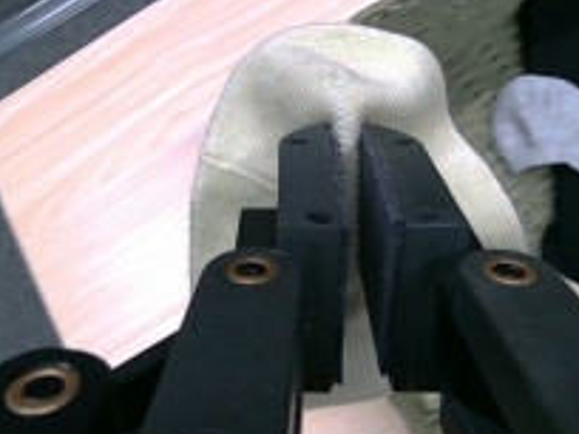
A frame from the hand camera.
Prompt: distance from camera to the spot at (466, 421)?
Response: About 3.2in.

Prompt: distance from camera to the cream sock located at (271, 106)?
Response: About 5.7in.

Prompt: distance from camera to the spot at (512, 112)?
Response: About 15.9in.

